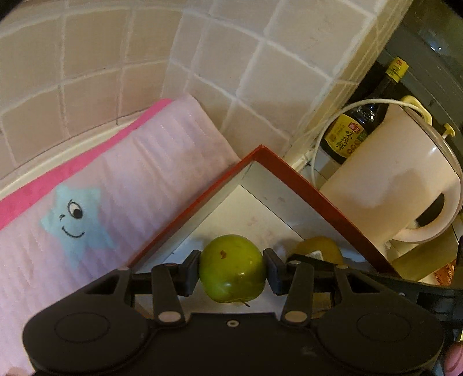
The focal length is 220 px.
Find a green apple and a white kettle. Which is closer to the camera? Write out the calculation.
Green apple: pixel (232, 268), depth ≈ 12.3 cm
White kettle: pixel (404, 165), depth ≈ 21.0 cm
Depths: 12.3 < 21.0
Closer: green apple
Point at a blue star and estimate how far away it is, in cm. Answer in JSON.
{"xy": [73, 221], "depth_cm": 16.1}
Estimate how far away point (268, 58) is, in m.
0.17
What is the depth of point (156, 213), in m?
0.20
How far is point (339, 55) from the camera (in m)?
0.13
